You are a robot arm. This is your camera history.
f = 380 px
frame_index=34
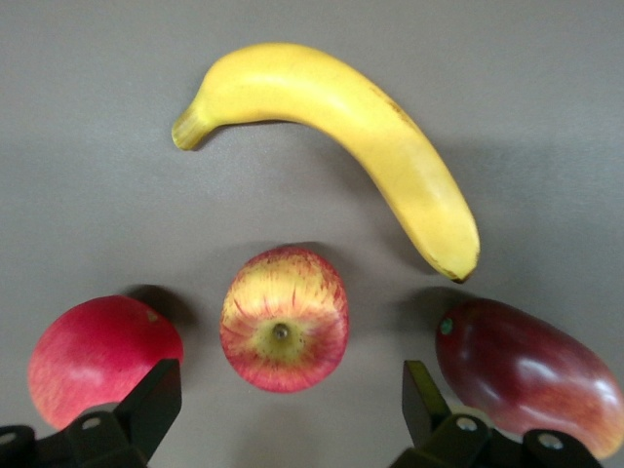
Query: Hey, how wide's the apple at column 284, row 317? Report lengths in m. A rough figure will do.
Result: 0.06
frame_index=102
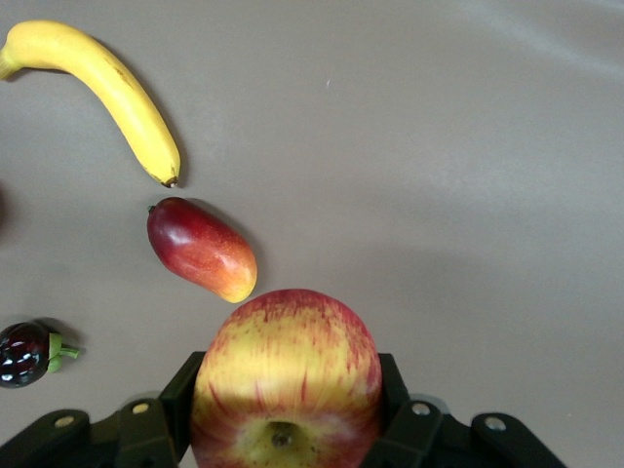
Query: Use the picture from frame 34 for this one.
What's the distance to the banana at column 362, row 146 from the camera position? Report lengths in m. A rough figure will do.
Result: 0.19
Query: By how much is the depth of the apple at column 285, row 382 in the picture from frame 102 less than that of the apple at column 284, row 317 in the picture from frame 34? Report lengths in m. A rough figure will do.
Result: 0.07
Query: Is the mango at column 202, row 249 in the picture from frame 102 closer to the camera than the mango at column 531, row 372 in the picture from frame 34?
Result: no
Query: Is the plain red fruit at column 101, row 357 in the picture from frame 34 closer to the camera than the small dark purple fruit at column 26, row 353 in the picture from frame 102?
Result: yes
